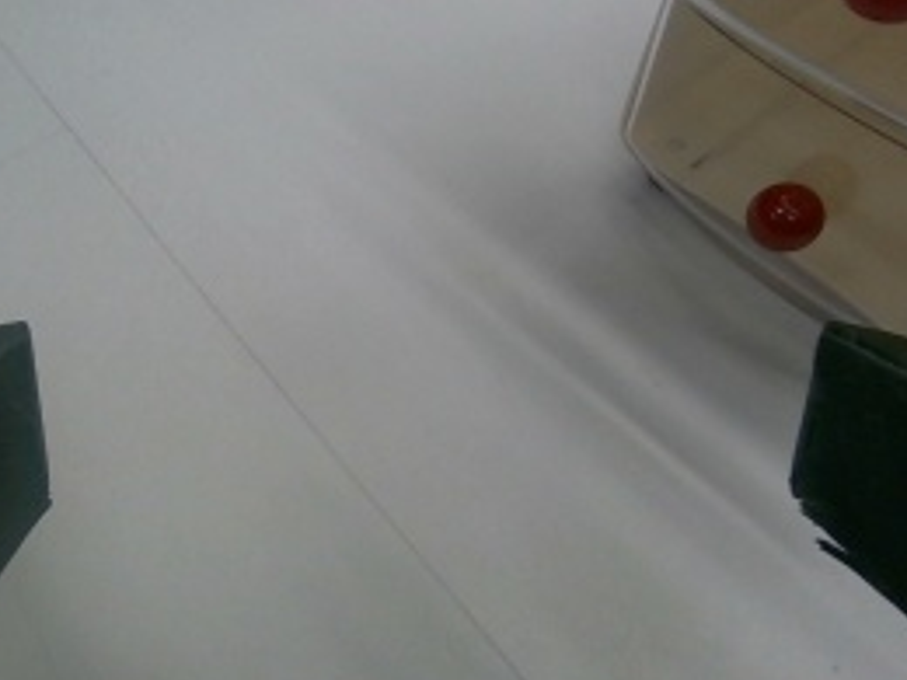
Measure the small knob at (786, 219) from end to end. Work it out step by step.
True span ~ 1.6 cm
Edges: (786, 183), (786, 249)
Apparent span = 249 - 183 = 66 px
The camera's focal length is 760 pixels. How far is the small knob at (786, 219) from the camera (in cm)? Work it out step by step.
Distance = focal length * true span / apparent span = 760 * 1.6 / 66 = 18.4 cm
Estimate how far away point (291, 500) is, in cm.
21.4
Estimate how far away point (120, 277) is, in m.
0.261
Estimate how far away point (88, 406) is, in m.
0.235
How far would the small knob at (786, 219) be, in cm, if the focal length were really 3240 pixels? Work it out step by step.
Distance = focal length * true span / apparent span = 3240 * 1.6 / 66 = 78.5 cm
